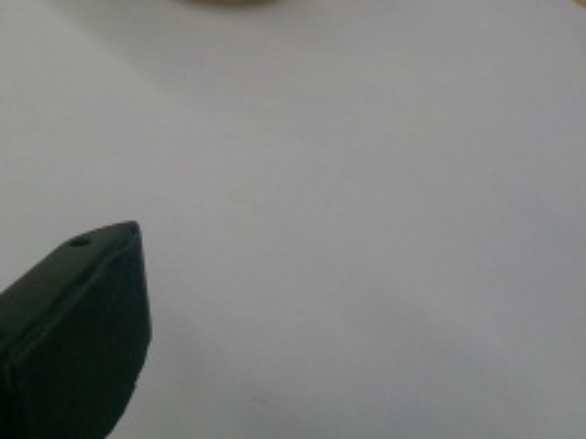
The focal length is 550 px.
From where the picture was taken, the surface at (437, 404) is about 16.4 cm away.
The surface at (475, 8) and the surface at (41, 168) differ in depth, and the closer of them is the surface at (41, 168).
Between the surface at (13, 346) and the surface at (249, 285), the one that lies farther from the camera is the surface at (249, 285).
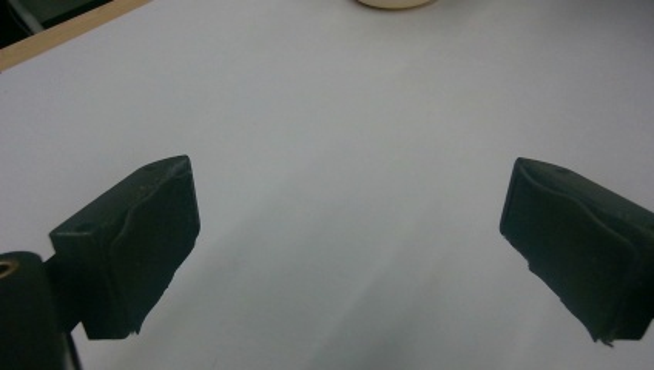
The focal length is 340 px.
From where the picture was taken, the surface at (508, 284) is about 15.1 cm away.
The surface at (284, 39) and the surface at (97, 170) differ in depth, and the closer of them is the surface at (97, 170).
Between the surface at (438, 19) and the surface at (313, 247), the one that lies farther from the camera is the surface at (438, 19).
